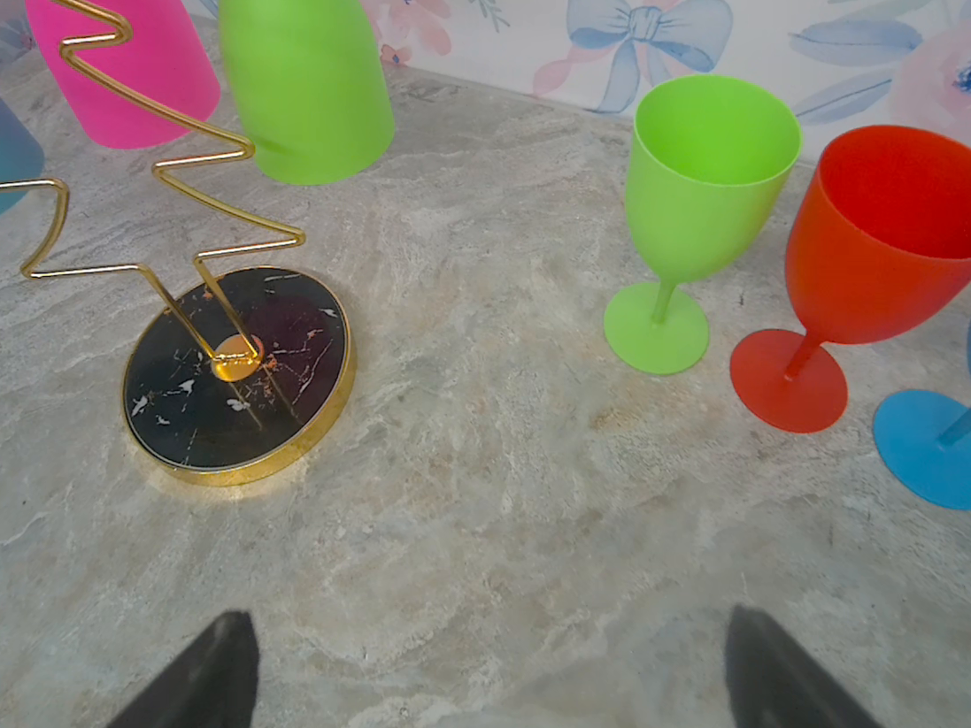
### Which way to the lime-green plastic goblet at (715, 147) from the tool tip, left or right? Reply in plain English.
To bring the tool in line with the lime-green plastic goblet at (715, 147), nudge it right.

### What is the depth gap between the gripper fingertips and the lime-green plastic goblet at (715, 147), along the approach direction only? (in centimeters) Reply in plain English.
The approach-axis offset between the TCP and the lime-green plastic goblet at (715, 147) is 27.9 centimeters.

